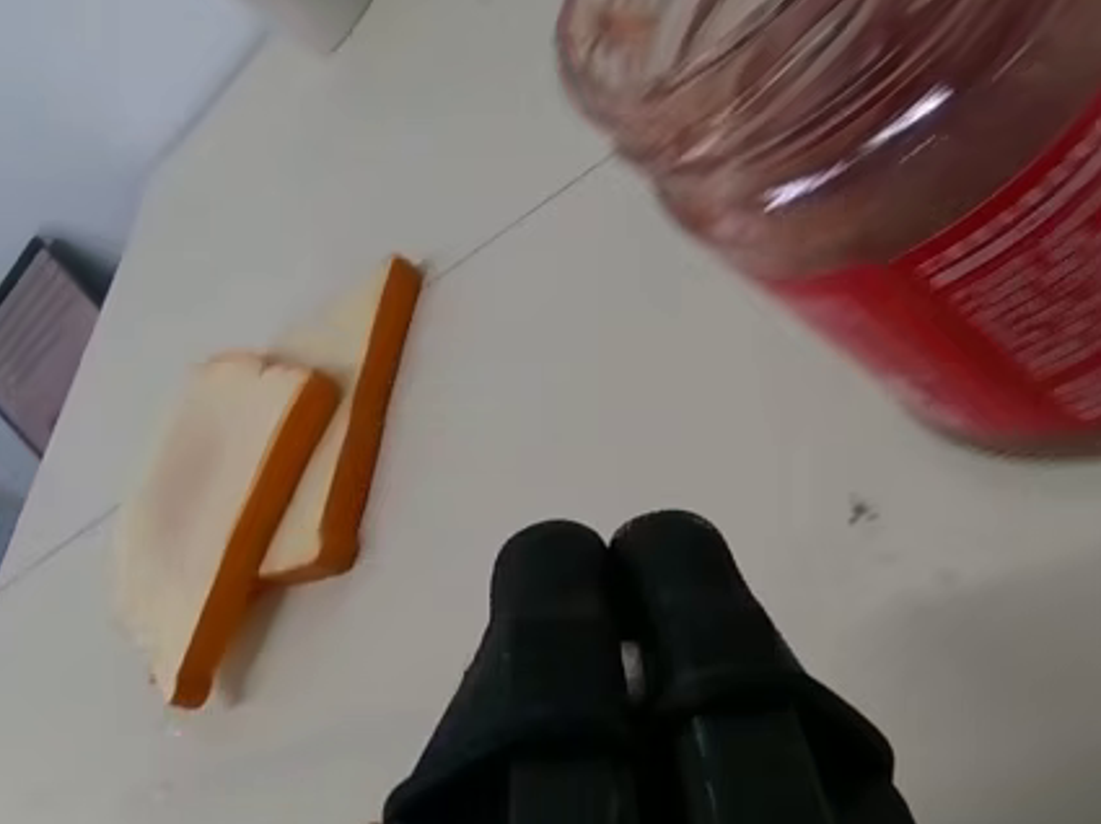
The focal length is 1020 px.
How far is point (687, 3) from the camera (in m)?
0.110
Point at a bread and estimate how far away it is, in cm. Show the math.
Location: (208, 506)
Endpoints: (145, 649), (271, 362)
Size in pixels = √((271 − 145)² + (649 − 362)²) = 313 px
Physical size ≈ 10.4 cm
Depth = focal length × physical size ÷ size in pixels = 1020 × 10.4 ÷ 313 = 33.9 cm
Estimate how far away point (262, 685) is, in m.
0.308
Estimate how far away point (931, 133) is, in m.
0.100
